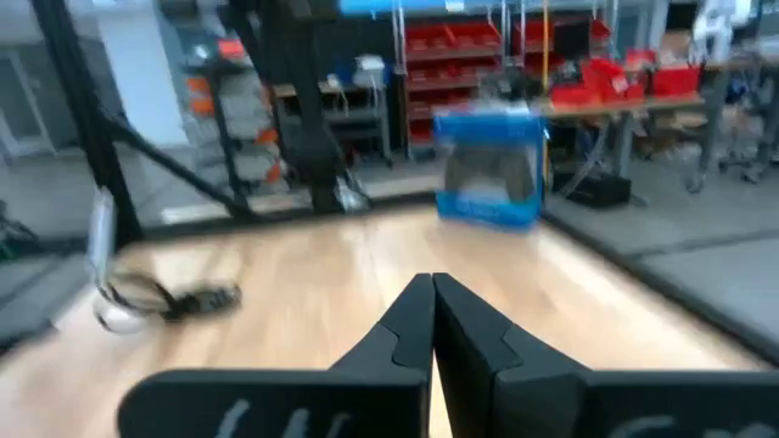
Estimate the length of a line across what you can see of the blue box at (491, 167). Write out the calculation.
Physical span ≈ 15.2 cm
Edge pixels: (446, 167), (543, 167)
Span in the image = 543 − 446 = 97 px
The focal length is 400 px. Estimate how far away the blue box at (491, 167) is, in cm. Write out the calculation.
Depth = focal length × physical span ÷ span in the image = 400 × 15.2 ÷ 97 = 62.7 cm
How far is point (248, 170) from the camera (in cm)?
241.9
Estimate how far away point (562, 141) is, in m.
3.12
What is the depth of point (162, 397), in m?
0.04
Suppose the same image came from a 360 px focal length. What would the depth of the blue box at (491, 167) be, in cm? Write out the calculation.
Depth = focal length × physical span ÷ span in the image = 360 × 15.2 ÷ 97 = 56.4 cm
